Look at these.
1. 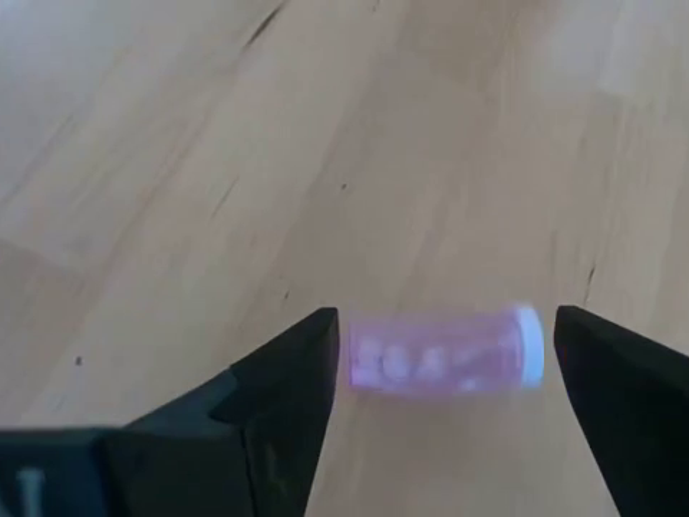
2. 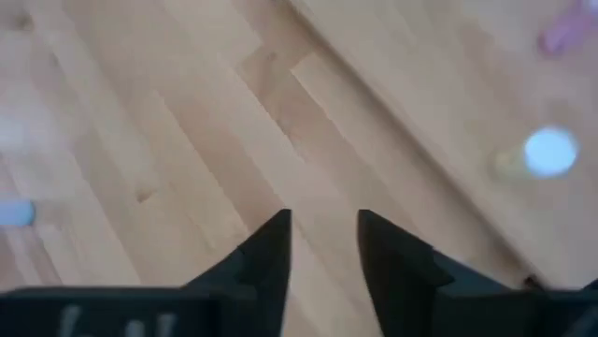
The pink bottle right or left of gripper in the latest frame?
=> Right
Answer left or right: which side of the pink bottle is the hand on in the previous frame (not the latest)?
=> Left
